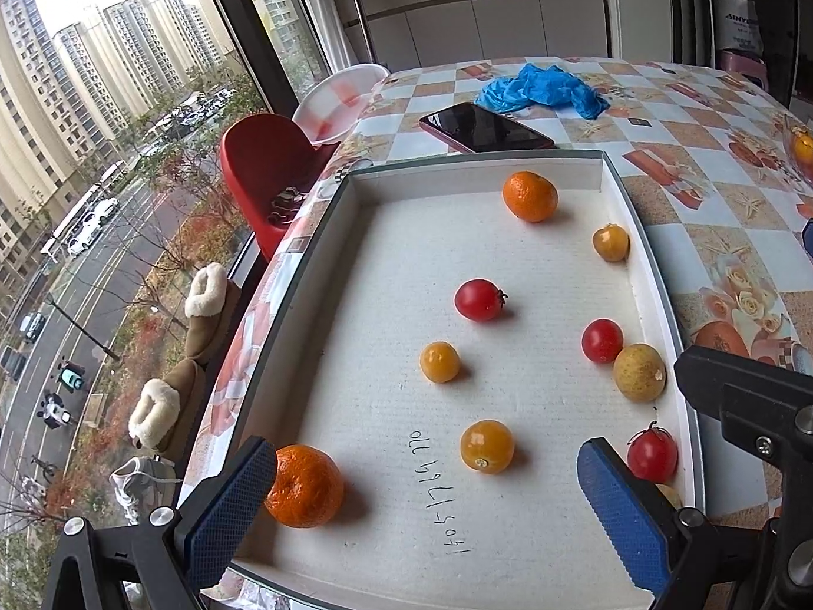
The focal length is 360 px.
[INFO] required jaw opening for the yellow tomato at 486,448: 23 millimeters.
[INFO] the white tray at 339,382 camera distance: 202 millimeters.
